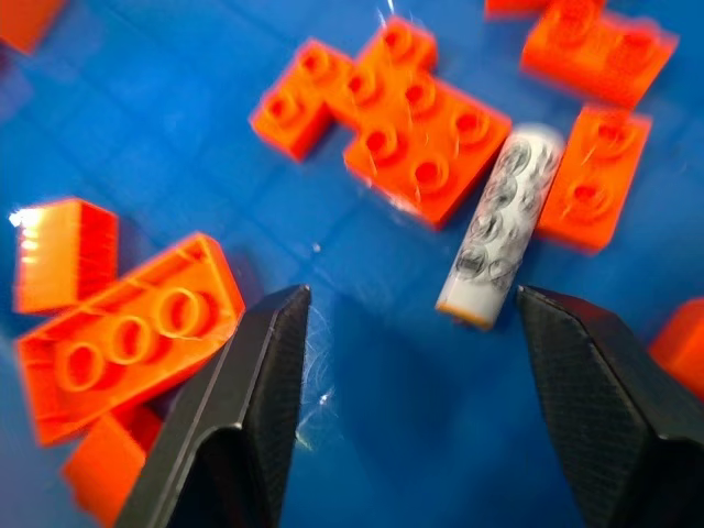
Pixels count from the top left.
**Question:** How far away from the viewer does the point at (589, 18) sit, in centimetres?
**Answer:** 11.8 cm.

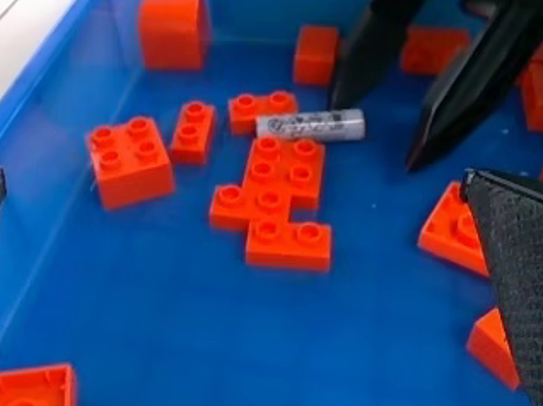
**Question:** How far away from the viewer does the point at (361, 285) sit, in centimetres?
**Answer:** 24.5 cm.

